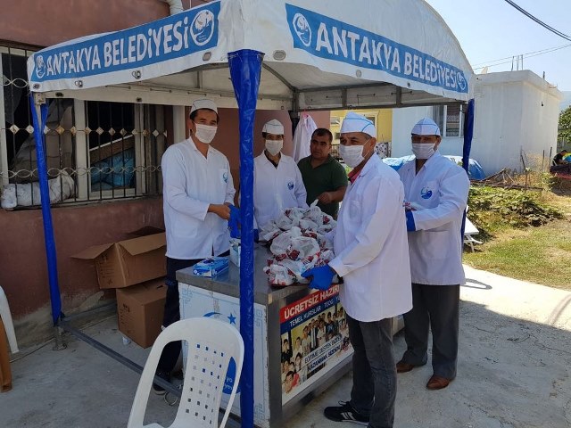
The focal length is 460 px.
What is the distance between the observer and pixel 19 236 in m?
3.74

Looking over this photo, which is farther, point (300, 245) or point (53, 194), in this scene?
point (53, 194)

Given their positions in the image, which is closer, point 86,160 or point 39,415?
point 39,415

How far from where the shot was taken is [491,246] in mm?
7633

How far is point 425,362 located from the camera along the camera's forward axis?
361 cm

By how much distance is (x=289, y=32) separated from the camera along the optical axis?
2043 millimetres

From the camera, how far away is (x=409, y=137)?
16234mm

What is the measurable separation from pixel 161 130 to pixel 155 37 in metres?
2.46

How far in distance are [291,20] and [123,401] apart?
8.53 feet

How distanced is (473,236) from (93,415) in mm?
6923

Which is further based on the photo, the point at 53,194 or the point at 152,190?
the point at 152,190

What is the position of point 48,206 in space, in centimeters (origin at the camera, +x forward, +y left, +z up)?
(361, 185, 6)

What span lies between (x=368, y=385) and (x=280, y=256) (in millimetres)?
937

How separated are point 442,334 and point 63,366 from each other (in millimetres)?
2840

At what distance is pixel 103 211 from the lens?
428cm

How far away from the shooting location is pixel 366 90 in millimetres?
4656

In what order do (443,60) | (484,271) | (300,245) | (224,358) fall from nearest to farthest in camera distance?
(224,358), (300,245), (443,60), (484,271)

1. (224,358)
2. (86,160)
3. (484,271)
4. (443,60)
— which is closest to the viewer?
(224,358)

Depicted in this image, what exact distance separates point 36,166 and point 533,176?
13141mm

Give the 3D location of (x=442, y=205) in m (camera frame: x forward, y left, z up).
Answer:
(3.04, -1.03, 0.06)

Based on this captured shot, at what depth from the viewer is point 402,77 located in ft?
9.33

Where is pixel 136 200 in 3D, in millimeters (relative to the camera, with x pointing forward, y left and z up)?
(4559, 1468, 137)

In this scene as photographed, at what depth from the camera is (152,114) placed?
4688 millimetres
